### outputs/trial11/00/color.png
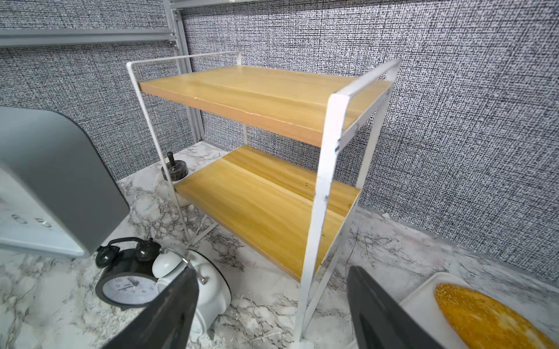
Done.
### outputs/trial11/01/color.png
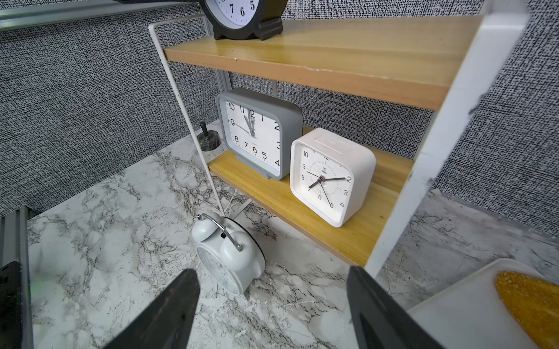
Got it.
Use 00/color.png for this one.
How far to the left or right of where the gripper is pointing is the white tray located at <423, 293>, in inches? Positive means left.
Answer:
-11.1
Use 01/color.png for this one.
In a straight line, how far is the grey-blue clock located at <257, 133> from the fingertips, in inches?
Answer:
9.0
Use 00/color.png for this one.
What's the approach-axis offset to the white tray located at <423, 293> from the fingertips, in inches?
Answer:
6.7
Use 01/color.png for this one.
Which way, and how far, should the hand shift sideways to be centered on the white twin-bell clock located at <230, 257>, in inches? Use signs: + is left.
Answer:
+2.3
